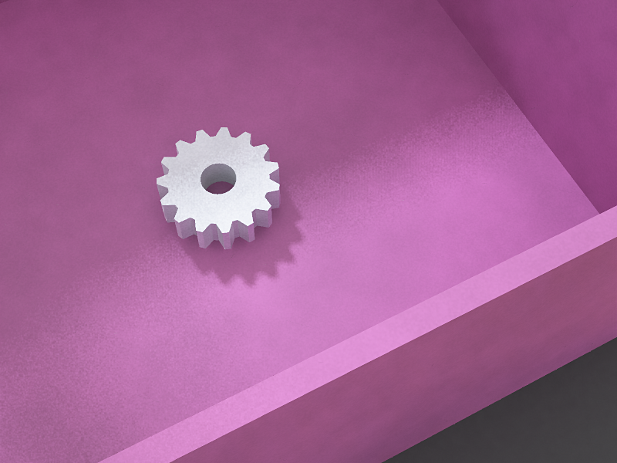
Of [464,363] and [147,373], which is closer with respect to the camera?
[464,363]

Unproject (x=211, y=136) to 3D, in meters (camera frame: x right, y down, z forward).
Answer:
(-0.038, -0.037, 0.359)

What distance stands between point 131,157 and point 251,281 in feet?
0.243

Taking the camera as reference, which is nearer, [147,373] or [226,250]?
[147,373]

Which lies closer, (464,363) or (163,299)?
(464,363)

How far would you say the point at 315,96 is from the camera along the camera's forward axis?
38.5 centimetres

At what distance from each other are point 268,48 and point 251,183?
7.7 cm

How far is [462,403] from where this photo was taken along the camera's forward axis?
0.300m

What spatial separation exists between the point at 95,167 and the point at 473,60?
0.165 metres

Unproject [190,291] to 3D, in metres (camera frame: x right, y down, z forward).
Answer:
(-0.044, 0.022, 0.343)

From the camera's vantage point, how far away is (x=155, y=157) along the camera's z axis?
1.215ft

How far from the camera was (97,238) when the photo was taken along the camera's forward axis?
13.91 inches

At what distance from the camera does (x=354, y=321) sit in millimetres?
338

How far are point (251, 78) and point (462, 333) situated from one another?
19.5 cm

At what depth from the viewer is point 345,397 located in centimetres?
22.3

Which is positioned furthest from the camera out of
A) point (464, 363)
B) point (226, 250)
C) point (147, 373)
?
point (226, 250)

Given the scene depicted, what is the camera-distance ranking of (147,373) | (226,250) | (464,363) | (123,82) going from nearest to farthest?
(464,363)
(147,373)
(226,250)
(123,82)

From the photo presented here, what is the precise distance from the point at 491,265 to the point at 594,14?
0.098m

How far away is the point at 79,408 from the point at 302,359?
8.0 cm

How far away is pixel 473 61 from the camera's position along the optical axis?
0.394m

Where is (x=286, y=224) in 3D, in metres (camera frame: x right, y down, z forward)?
(-0.009, -0.003, 0.357)

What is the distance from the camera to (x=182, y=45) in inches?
15.61

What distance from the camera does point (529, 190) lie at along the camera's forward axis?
1.195ft
